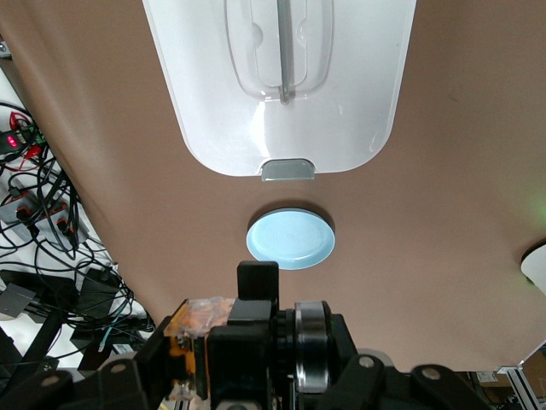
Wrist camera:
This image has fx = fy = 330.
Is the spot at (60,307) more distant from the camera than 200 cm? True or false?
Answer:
False.
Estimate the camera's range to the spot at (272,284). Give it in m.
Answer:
Looks like 0.170 m.
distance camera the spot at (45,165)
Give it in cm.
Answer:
Depth: 61.1 cm.
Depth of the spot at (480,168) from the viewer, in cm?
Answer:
58.3 cm.
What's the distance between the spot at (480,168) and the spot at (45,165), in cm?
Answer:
It comes to 79.5 cm.
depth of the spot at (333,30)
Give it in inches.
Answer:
11.8 in.
